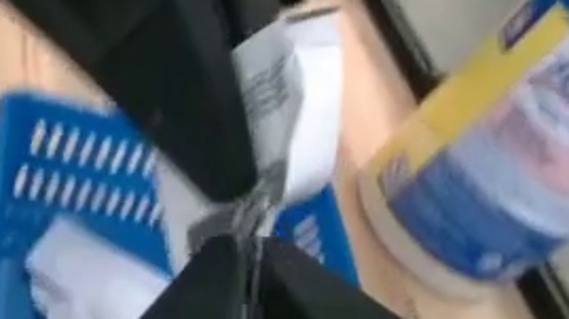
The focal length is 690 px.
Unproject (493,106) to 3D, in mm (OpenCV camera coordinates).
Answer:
(101, -26, 355)

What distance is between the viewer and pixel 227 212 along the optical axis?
12.5cm

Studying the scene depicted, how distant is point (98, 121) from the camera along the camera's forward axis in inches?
10.78

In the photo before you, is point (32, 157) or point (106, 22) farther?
point (32, 157)

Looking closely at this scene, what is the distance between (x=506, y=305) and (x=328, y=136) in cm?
35.4

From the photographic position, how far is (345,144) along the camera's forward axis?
1.524 feet

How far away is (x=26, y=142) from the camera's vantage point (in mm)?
265

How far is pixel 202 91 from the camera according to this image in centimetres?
12.2

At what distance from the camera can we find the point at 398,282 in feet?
1.313

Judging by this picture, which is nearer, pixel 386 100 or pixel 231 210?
pixel 231 210

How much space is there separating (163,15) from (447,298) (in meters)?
0.331

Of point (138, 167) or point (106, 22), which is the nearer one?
point (106, 22)

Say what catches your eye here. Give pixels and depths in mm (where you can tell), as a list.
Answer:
- blue tray (7, 305)
- small white packet (284, 104): 122 mm

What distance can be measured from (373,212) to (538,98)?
115mm

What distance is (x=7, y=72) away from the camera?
1.108 feet

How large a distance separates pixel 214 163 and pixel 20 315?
17.3 centimetres

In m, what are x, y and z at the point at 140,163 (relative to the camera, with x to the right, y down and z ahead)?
(-0.063, 0.002, 0.292)

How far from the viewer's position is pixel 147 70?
0.126 m
